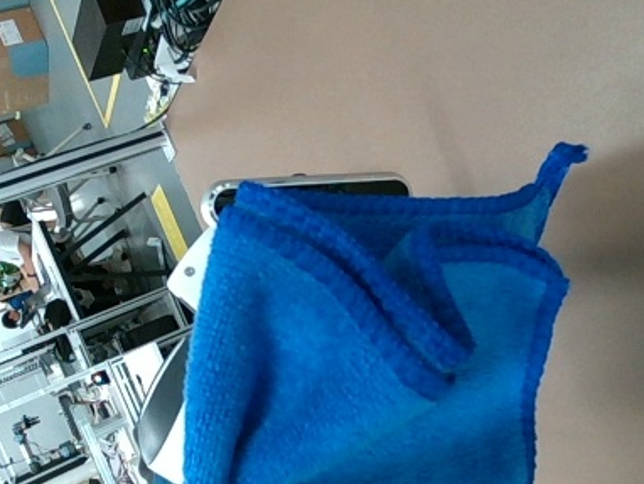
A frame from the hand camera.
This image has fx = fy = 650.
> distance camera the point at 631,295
around 50 centimetres
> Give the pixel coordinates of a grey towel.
I'd need a view that shows the grey towel, and this one doesn't.
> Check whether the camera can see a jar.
nope
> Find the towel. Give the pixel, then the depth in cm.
351,385, 15 centimetres
